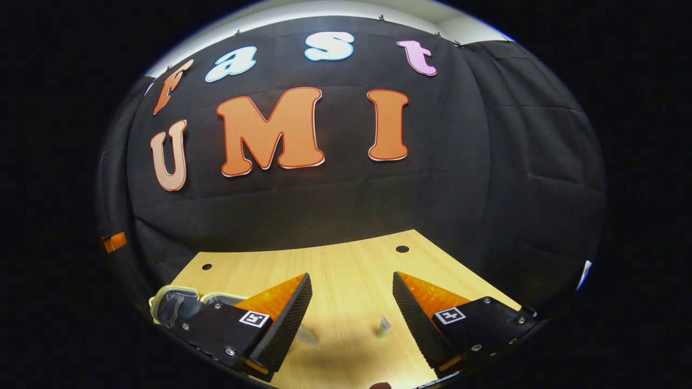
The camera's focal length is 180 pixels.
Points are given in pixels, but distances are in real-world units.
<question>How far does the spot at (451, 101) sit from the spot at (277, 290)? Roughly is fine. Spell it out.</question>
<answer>ninety-six centimetres</answer>
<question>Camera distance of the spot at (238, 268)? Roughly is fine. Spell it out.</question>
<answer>fifty-six centimetres</answer>
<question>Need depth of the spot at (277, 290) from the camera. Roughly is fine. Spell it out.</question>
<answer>eleven centimetres</answer>
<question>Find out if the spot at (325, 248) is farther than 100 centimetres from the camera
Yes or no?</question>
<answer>no</answer>
